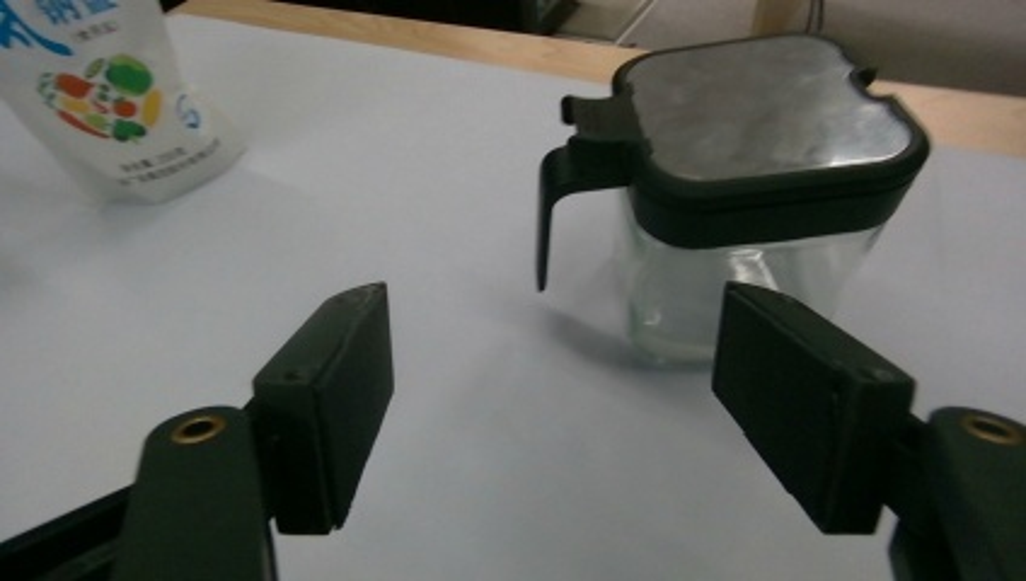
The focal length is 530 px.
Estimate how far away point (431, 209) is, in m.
0.278
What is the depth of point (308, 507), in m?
0.070
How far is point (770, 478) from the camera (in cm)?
17.1
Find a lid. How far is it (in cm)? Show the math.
Location: (761, 153)
Edges: (543, 180), (905, 114)
Apparent span = sqrt((905 - 543)^2 + (180 - 114)^2) = 368 px
Actual span: about 9.9 cm
Depth = focal length * actual span / apparent span = 530 * 9.9 / 368 = 14.3 cm
